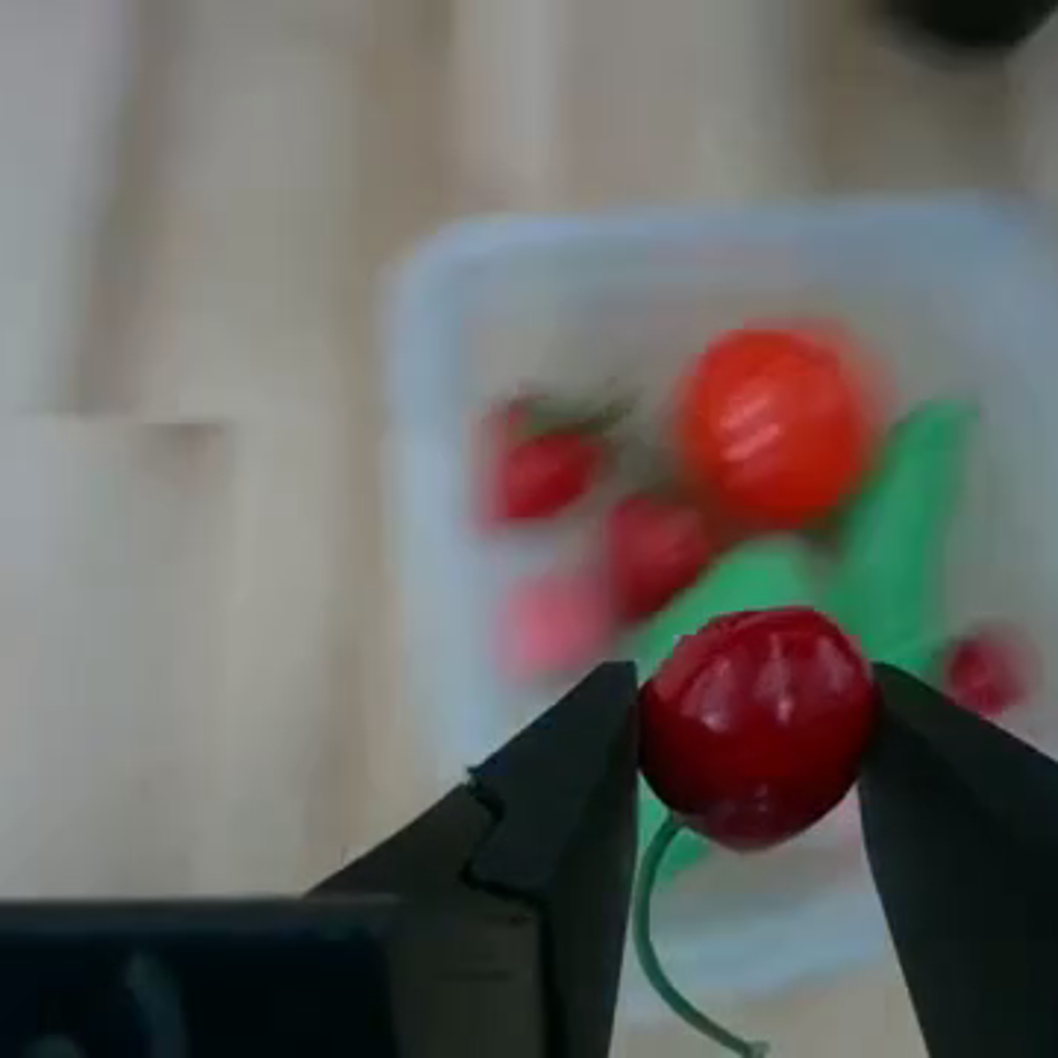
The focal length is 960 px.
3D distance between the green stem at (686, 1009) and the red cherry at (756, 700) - 187 millimetres.
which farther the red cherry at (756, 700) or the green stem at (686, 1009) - The green stem.
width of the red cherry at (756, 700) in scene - 27 millimetres.
